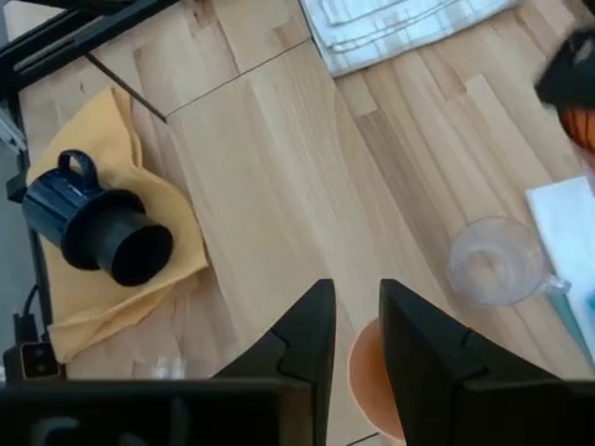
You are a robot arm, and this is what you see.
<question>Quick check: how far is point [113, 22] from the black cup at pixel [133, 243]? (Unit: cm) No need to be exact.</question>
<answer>36 cm</answer>
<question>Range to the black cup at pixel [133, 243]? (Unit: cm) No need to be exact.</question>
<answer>46 cm</answer>
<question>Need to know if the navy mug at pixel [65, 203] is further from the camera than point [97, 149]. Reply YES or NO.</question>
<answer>NO</answer>
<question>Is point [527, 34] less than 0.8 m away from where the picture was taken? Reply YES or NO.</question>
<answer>YES</answer>
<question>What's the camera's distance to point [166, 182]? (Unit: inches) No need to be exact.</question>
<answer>19 in</answer>
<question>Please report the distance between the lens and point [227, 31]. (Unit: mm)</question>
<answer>558 mm</answer>
